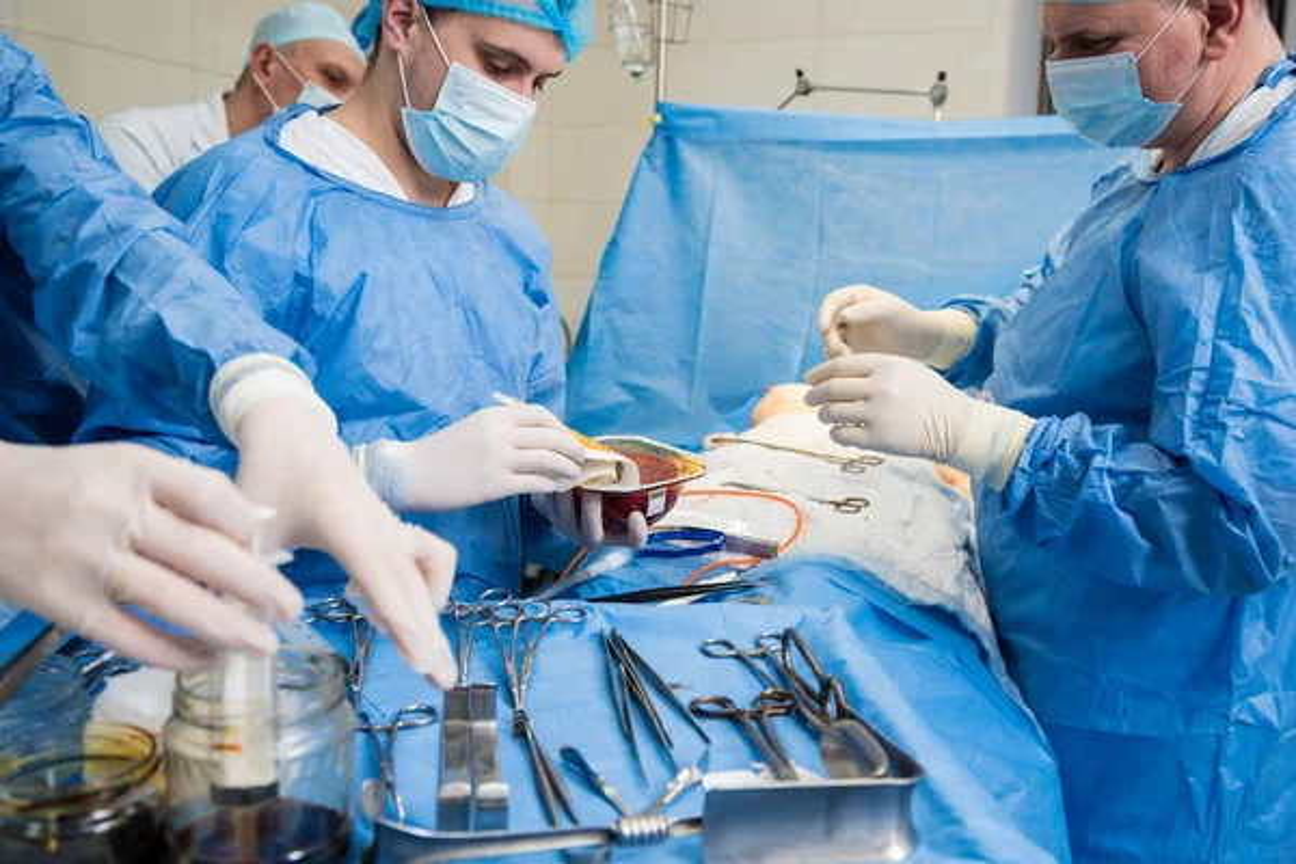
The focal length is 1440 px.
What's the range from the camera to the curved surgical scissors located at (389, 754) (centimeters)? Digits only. 97
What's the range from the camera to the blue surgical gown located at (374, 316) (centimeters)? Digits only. 133
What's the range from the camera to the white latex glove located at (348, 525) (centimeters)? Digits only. 91
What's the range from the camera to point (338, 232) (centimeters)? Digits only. 133
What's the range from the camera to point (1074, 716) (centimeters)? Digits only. 140
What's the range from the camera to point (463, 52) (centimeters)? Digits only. 141
